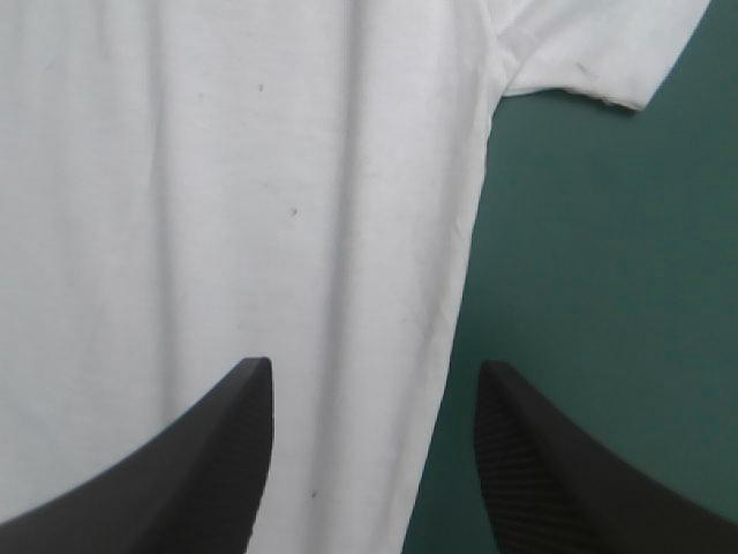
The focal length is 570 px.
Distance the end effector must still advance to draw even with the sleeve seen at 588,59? 143 mm.
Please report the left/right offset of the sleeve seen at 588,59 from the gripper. Right by 88 mm.
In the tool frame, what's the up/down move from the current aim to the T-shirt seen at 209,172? Up by 19 mm.
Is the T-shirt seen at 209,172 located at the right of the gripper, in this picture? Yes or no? No.
